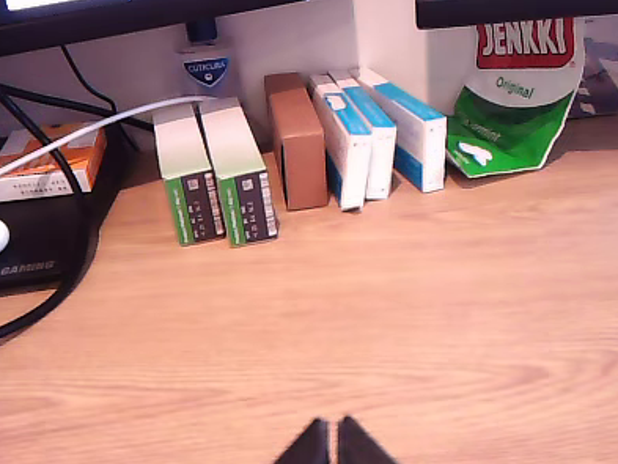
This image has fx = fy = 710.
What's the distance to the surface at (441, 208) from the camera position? approx. 479 millimetres
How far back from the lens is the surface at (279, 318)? approx. 384 millimetres
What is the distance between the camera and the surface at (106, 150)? approx. 569 millimetres
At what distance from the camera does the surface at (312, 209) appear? approx. 498 millimetres
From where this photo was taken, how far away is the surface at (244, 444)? approx. 301 millimetres
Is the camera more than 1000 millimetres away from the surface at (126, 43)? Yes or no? no
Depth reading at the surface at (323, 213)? approx. 491 millimetres
